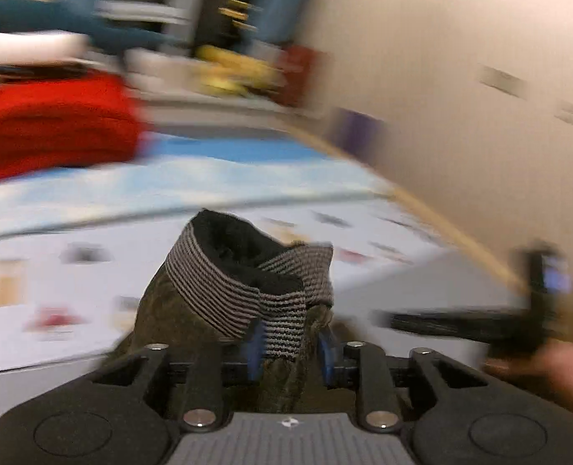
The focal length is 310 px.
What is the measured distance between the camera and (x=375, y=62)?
58.30 inches

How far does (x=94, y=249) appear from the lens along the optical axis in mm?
483

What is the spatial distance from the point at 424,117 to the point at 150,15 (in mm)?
1806

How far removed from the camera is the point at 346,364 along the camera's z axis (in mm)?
89

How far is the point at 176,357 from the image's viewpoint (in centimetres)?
8.9

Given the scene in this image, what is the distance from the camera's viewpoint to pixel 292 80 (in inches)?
59.02

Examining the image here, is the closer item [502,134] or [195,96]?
[502,134]

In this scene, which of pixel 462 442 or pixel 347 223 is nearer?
pixel 462 442

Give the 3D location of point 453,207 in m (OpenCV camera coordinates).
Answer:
(0.760, -0.125, 1.269)

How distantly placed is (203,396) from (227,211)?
2.209 feet

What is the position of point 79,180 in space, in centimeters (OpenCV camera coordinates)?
(-52.6, -14.0, 65.5)

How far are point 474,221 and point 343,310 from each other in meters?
1.010

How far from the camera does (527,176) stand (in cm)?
96.2

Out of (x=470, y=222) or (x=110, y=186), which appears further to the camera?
(x=470, y=222)

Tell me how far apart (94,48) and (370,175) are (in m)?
1.092

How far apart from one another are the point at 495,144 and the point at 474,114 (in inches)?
6.51

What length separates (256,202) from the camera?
79.1 cm

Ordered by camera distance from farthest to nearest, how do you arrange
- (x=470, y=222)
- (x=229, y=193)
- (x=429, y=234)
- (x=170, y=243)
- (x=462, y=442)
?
1. (x=470, y=222)
2. (x=429, y=234)
3. (x=229, y=193)
4. (x=170, y=243)
5. (x=462, y=442)

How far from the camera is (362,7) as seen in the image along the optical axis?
143.6 centimetres

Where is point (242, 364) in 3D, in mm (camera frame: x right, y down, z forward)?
(-14, 40, 87)

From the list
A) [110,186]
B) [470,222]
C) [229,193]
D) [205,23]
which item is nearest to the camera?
[110,186]

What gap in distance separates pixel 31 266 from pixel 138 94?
99.0 centimetres

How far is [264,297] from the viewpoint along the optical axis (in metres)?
0.130
